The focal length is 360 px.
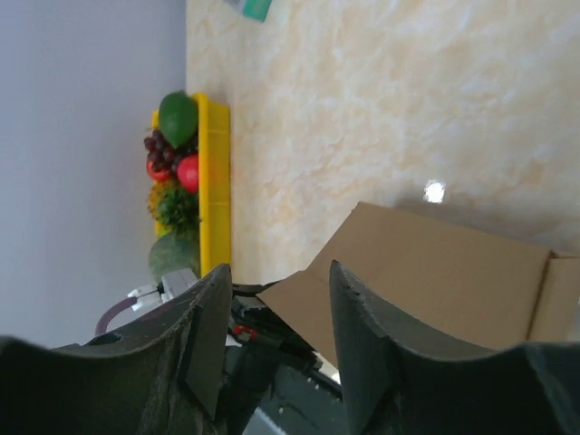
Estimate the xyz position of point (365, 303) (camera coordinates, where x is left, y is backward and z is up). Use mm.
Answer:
(-21, -100, -23)

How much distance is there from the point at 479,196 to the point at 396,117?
118 millimetres

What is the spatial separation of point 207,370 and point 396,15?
0.383 meters

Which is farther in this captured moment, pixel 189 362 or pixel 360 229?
pixel 360 229

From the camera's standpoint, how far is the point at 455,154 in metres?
0.321

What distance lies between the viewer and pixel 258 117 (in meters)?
0.560

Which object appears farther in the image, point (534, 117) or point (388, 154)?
point (388, 154)

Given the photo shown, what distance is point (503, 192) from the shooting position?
292 mm

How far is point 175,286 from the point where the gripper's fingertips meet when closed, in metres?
0.142

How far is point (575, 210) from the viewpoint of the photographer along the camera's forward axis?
255 millimetres

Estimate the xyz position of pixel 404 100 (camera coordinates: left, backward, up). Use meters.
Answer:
(-0.116, -0.357, 0.122)

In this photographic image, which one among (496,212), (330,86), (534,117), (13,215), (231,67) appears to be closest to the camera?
(534,117)

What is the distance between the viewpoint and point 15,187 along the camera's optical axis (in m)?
0.656

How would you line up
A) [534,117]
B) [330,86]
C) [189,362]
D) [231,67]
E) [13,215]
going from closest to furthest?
[189,362] → [534,117] → [330,86] → [231,67] → [13,215]

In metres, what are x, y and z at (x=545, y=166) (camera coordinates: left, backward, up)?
(-0.194, -0.268, 0.041)

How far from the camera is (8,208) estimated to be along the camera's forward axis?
25.74 inches

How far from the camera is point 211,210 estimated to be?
0.613 m

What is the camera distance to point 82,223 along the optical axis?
0.733 meters

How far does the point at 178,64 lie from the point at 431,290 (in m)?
0.779

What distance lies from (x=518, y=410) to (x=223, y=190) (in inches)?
24.18

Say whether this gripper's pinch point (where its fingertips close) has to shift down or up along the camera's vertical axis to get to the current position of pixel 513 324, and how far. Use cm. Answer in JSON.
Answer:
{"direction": "down", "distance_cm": 4.0}

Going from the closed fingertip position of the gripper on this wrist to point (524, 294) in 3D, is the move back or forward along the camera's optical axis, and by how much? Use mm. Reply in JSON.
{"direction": "forward", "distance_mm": 62}

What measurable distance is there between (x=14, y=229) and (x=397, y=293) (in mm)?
725

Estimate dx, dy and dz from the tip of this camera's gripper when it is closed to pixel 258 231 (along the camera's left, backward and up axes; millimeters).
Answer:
(47, -433, 2)

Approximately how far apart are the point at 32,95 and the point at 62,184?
17.0 cm

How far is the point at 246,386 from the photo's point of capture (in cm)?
30.1

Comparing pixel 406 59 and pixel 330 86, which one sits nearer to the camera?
pixel 406 59
